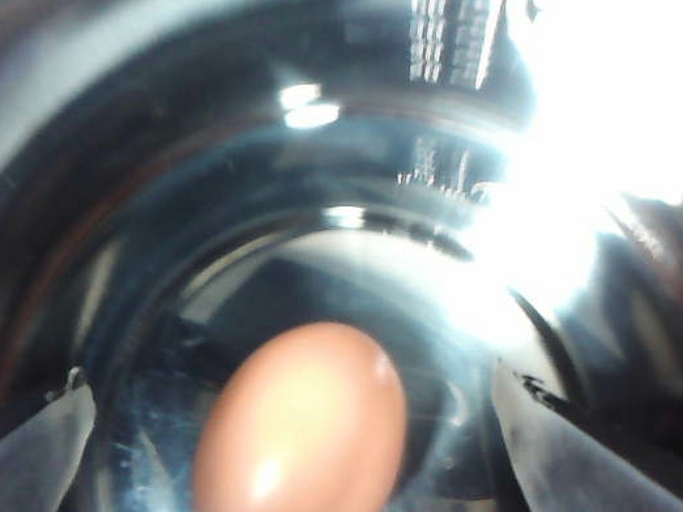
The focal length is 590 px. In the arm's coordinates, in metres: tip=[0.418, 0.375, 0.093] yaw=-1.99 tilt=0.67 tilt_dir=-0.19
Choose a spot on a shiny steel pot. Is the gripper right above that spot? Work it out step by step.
Shiny steel pot: pixel (196, 157)
Where the gripper would land: (297, 386)
Error right in the image ≈ -0.030 m
Error up in the image ≈ 0.062 m
Image right, in the arm's axes = (cos(yaw), sin(yaw)) = (cos(-1.99), sin(-1.99)) = (-0.407, -0.913)
Image up, in the arm's axes = (-sin(yaw), cos(yaw)) = (0.913, -0.407)
Move = error right · image right + error up · image up = -0.030 · (-0.407, -0.913) + 0.062 · (0.913, -0.407) = (0.069, 0.002) m
Goal = tip + move = (0.418, 0.375) + (0.069, 0.002) = (0.487, 0.377) m
Distance to move = √(0.069² + 0.002²) = 0.069 m
Lined up (within 0.02 m)? 0.069 ≥ 0.02, so no
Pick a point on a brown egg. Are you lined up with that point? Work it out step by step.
Brown egg: pixel (299, 444)
Where the gripper would land: (297, 386)
Error right in the image ≈ 0.003 m
Error up in the image ≈ -0.013 m
Image right, in the arm's axes = (cos(yaw), sin(yaw)) = (cos(-1.99), sin(-1.99)) = (-0.407, -0.913)
Image up, in the arm's axes = (-sin(yaw), cos(yaw)) = (0.913, -0.407)
Move = error right · image right + error up · image up = 0.003 · (-0.407, -0.913) + (-0.013) · (0.913, -0.407) = (-0.013, 0.003) m
Goal = tip + move = (0.418, 0.375) + (-0.013, 0.003) = (0.405, 0.378) m
Distance to move = √((-0.013)² + 0.003²) = 0.013 m
Lined up (within 0.02 m)? 0.013 < 0.02, so yes
